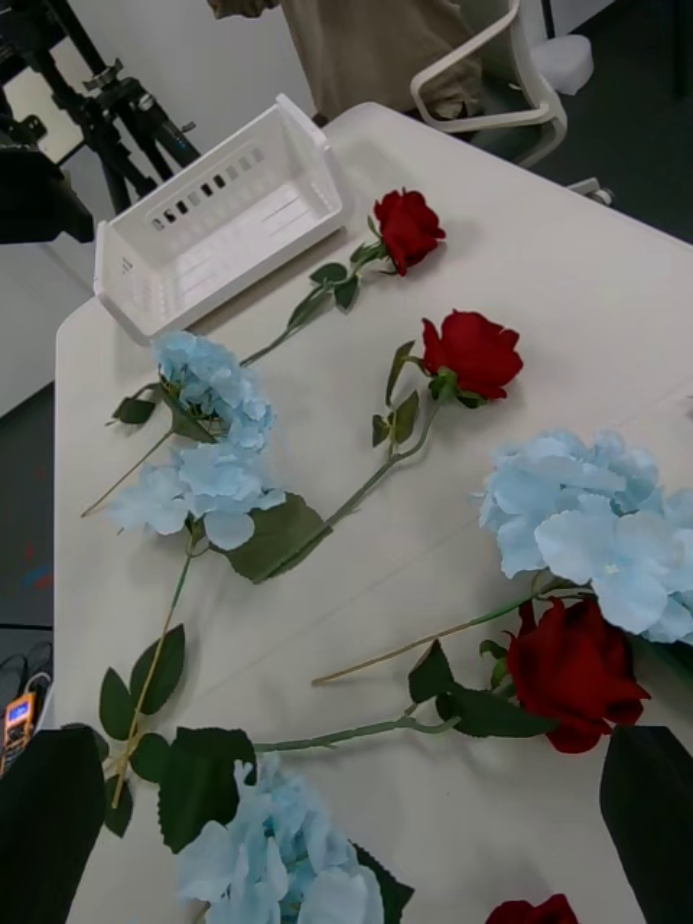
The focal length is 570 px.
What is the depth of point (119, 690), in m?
0.478
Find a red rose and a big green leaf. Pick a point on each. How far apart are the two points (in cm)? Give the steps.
Red rose: pixel (576, 666), depth ≈ 29.6 cm
Big green leaf: pixel (116, 711), depth ≈ 47.3 cm
Offset in the image plane ≈ 32.8 cm
Depth offset = 47.3 − 29.6 = 17.7 cm
Distance = √(offset in the image plane² + depth offset²) = √(32.8² + 17.7²) = 37.3 cm
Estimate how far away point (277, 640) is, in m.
0.466
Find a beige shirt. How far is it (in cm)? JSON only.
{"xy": [342, 55], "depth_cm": 115.9}
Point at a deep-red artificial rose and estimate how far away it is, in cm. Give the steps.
Position in the image: (480, 354)
Opposite edges: (424, 328), (515, 375)
Span in pixels = √((515 − 424)² + (375 − 328)²) = 102 px
Real span ≈ 8.9 cm
Distance from the camera = focal length × real span ÷ span in pixels = 570 × 8.9 ÷ 102 = 49.7 cm
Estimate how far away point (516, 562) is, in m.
0.297
